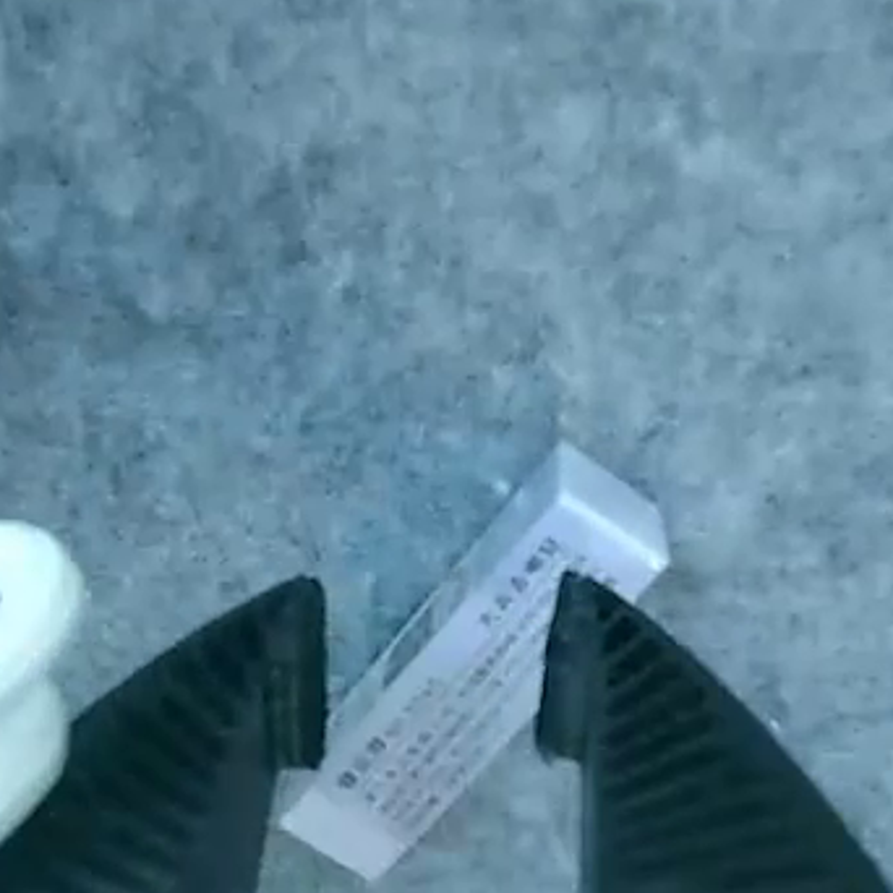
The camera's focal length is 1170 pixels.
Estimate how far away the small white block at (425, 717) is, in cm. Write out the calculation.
Physical span ≈ 6.1 cm
Opposite edges: (312, 847), (628, 485)
Span in the image = √((628 - 312)² + (847 - 485)²) = 481 px
Depth = focal length × physical span / span in the image = 1170 × 6.1 / 481 = 14.8 cm
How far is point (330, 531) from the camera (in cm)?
15.3
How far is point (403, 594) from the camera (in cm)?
15.5
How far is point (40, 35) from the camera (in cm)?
13.6
